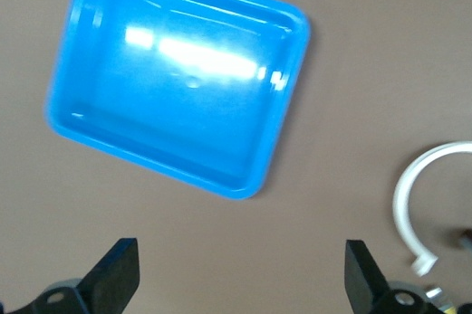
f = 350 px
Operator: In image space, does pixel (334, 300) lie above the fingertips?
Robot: no
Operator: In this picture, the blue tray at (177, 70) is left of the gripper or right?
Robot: left
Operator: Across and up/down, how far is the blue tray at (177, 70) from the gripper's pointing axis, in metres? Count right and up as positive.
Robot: (-0.113, 0.112)
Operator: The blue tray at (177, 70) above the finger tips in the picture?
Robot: yes
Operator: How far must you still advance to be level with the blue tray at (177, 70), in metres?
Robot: 0.344
